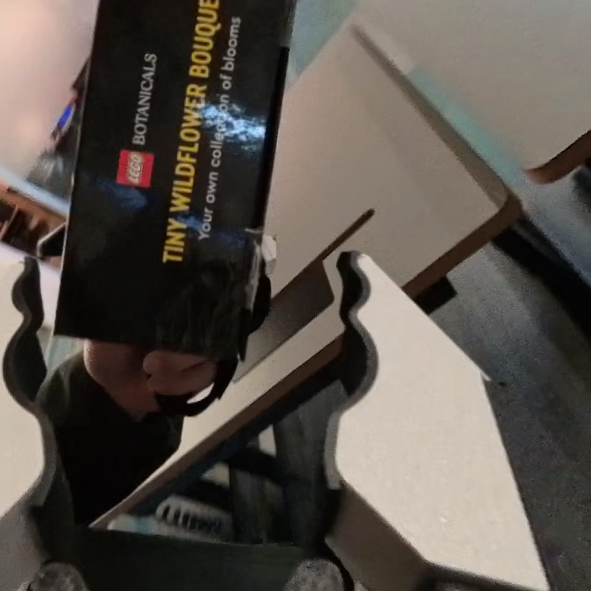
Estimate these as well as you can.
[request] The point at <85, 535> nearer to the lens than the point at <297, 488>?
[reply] Yes
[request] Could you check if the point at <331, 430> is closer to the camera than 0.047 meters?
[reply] No
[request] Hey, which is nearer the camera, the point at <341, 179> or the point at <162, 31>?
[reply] The point at <162, 31>
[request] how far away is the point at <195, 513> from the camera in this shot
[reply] Roughly 1.630 meters
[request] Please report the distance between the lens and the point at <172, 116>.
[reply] Roughly 0.141 meters
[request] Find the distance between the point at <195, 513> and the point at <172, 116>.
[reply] Roughly 1.705 meters
